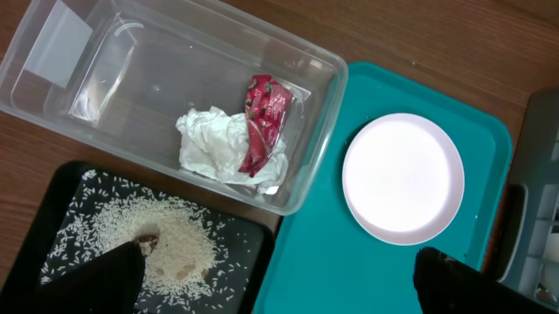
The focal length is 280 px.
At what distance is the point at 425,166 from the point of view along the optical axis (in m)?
0.423

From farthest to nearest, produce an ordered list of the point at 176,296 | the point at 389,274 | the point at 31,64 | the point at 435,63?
the point at 435,63, the point at 389,274, the point at 176,296, the point at 31,64

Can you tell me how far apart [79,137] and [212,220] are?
0.591 feet

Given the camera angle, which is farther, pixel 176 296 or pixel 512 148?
pixel 512 148

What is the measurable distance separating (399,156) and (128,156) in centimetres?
35.6

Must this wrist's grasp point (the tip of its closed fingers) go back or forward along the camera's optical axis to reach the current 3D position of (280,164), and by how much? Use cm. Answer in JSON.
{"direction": "forward", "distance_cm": 27.4}

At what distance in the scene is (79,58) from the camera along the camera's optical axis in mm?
343

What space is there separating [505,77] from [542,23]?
0.403 ft

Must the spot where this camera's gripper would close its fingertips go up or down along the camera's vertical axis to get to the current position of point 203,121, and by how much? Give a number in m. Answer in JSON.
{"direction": "up", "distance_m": 0.077}

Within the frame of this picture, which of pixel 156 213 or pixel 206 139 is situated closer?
pixel 206 139

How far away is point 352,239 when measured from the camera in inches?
15.87

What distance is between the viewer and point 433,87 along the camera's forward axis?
1.447 ft

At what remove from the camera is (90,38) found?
1.148ft

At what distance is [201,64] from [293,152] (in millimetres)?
175

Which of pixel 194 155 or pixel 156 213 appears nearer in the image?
pixel 194 155

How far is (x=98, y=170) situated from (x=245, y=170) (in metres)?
0.192

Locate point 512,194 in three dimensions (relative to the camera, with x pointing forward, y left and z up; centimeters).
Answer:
(43.8, -36.1, -5.8)

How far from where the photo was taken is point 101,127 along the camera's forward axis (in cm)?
36.5

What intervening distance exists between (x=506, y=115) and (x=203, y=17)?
48.6 cm

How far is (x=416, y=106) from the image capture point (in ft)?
1.412

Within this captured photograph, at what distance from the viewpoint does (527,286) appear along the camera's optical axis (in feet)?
1.239

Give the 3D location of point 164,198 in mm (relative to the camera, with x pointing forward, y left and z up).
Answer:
(370, 151, -53)

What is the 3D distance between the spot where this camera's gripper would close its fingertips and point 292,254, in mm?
311

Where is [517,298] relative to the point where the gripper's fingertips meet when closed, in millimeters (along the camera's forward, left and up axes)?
(-34, -53, 3)

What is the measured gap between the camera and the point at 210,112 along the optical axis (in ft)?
1.125

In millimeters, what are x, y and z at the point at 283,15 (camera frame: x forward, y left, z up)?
(416, -4, 210)

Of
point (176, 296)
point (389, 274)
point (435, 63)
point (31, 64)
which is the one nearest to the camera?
point (31, 64)
